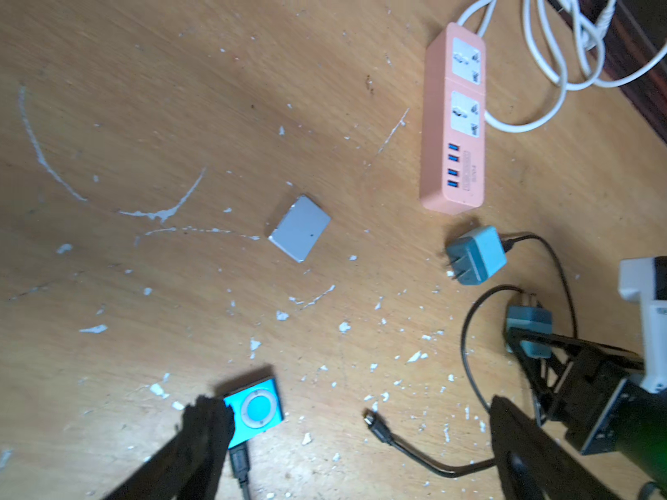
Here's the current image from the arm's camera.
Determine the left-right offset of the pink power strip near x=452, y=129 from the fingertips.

For the pink power strip near x=452, y=129: 0.085 meters right.

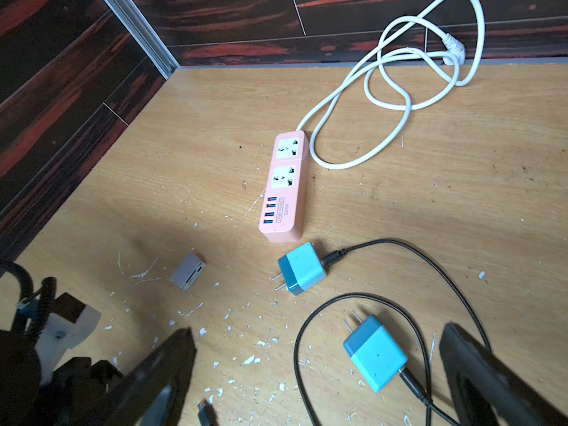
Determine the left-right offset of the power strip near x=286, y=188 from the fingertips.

For the power strip near x=286, y=188: 0.036 meters left.

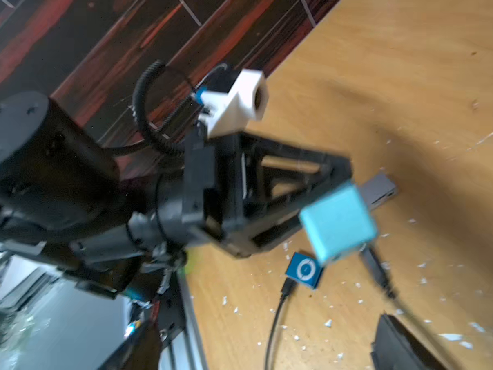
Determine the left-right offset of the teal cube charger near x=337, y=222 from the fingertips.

For the teal cube charger near x=337, y=222: 0.040 meters right.

